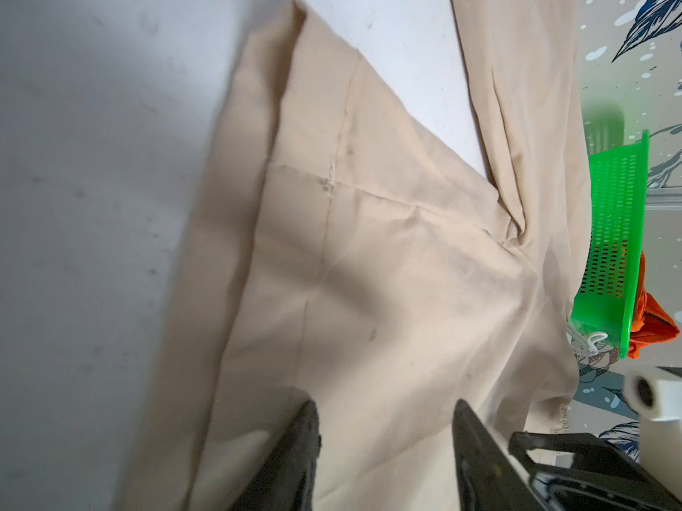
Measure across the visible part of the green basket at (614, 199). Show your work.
Actual size ≈ 31.5 cm
Opposite edges: (600, 331), (622, 146)
Apparent size = √((622 − 600)² + (331 − 146)²) = 186 px
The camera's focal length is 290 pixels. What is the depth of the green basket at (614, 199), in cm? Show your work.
Distance = focal length × actual size ÷ apparent size = 290 × 31.5 ÷ 186 = 49.1 cm
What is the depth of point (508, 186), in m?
0.194
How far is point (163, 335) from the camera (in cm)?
6.5
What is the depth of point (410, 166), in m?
0.120
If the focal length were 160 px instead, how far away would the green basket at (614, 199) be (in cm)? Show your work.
Distance = focal length × actual size ÷ apparent size = 160 × 31.5 ÷ 186 = 27.1 cm
